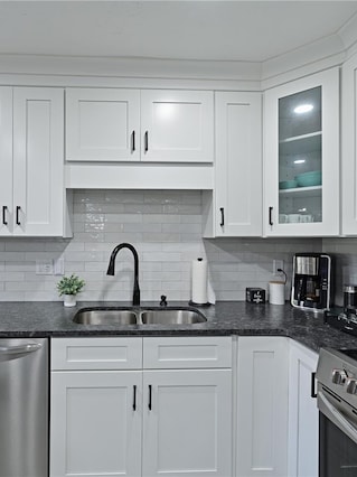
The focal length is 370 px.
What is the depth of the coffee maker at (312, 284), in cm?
230.6
